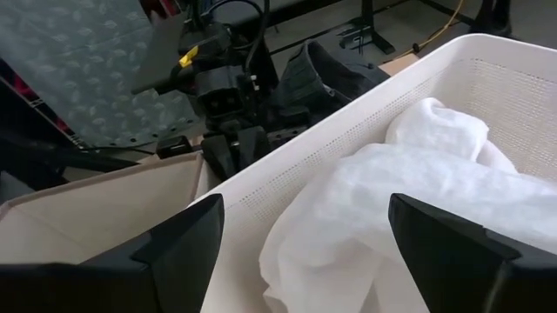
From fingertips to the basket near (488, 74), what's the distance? 324mm
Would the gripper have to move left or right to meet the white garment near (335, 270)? Right
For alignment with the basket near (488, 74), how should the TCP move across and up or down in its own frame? 222mm right, 33mm up
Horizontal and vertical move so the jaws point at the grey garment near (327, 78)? 59mm right, 17mm up
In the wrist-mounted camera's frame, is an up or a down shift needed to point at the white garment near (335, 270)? Down
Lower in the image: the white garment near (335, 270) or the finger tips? The white garment near (335, 270)
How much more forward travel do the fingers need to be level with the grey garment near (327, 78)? 351mm
